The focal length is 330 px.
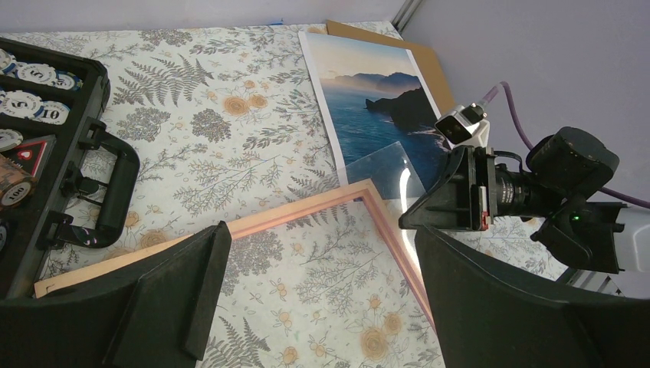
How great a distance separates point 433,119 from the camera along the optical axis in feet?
2.337

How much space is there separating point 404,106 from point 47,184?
604 mm

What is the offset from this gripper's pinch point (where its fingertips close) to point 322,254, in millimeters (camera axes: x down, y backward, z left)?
(77, -319, 4)

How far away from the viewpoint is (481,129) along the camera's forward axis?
1.332 ft

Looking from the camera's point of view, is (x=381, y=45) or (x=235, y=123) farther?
(x=381, y=45)

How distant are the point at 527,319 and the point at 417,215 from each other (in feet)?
1.033

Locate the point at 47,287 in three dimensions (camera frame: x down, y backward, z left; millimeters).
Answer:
(97, -319, 274)

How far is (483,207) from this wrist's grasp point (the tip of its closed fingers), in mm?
279

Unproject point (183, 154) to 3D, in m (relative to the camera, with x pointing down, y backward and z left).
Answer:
(-0.046, -0.460, 0.201)

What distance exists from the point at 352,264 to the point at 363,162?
0.605 ft

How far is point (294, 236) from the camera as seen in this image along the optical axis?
1.526 ft

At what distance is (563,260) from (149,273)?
0.439 metres

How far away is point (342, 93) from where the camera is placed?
2.107 feet

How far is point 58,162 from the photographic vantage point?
34.4 cm

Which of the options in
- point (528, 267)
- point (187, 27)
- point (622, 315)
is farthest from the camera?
point (528, 267)

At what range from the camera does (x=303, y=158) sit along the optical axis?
53.6 centimetres

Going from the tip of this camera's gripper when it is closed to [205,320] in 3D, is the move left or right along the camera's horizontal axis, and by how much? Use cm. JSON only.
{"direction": "left", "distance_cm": 4.3}

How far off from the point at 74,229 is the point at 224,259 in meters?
0.288

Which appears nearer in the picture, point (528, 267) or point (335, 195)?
point (335, 195)

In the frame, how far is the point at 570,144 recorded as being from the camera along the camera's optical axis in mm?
342

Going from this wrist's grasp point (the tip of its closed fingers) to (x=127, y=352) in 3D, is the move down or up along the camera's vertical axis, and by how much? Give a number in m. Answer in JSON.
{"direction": "down", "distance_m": 0.019}

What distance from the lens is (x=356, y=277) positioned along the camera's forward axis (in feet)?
1.547

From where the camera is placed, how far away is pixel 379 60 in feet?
2.438

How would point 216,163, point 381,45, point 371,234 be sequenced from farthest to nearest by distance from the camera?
point 381,45 → point 371,234 → point 216,163

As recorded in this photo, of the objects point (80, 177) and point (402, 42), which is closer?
point (80, 177)

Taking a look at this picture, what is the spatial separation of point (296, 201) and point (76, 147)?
0.903 ft

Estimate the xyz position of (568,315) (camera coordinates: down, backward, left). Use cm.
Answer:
(2.2, -5.6, -4.2)
